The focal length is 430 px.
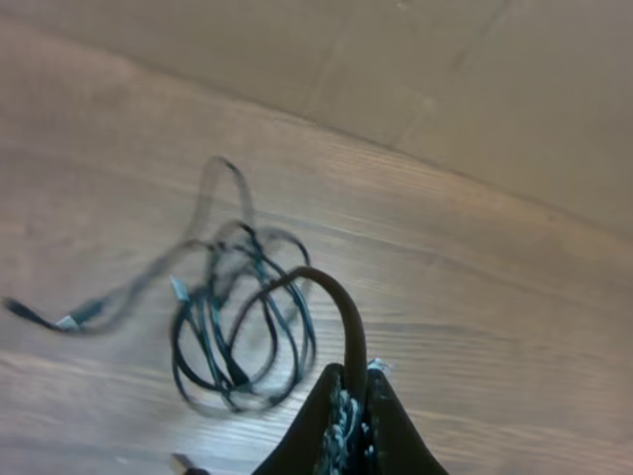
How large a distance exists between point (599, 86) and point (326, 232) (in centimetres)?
38.9

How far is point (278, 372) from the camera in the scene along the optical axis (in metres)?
0.491

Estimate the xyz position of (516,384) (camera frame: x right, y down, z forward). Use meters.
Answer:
(0.282, 0.208, 0.576)

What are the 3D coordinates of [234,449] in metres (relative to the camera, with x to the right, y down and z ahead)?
(-0.084, 0.218, 0.449)

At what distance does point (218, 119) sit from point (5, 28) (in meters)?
0.258

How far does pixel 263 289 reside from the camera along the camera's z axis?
51.8cm

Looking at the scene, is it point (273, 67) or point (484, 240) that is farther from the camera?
point (484, 240)

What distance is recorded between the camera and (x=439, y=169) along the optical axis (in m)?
0.680

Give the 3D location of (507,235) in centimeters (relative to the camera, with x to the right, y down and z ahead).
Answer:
(31.3, -0.3, 67.5)

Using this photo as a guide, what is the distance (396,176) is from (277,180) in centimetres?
18.6

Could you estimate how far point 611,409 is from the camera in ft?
2.001

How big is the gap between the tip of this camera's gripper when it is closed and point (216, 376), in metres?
0.409

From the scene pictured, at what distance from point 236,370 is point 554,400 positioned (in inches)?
17.85

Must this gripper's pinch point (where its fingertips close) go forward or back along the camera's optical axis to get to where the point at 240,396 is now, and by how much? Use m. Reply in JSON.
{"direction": "forward", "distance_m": 0.375}

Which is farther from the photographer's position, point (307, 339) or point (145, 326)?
point (307, 339)

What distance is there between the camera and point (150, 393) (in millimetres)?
447

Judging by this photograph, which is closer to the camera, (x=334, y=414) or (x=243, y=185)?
(x=334, y=414)

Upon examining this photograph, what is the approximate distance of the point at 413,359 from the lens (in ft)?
1.786

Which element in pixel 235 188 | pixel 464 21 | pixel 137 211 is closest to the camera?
pixel 464 21

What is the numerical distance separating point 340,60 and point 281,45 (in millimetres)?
74

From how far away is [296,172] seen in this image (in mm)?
596

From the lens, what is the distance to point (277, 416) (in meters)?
0.473

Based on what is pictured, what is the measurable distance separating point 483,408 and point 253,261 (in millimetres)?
357

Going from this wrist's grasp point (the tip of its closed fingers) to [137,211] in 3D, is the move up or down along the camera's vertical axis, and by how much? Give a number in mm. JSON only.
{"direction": "up", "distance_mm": 63}

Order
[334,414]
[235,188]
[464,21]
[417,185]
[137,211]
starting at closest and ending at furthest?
[334,414], [464,21], [137,211], [235,188], [417,185]

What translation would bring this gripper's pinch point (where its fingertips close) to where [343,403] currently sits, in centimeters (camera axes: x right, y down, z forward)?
(-0.4, -0.4, -1.7)

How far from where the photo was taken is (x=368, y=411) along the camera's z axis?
0.236 ft
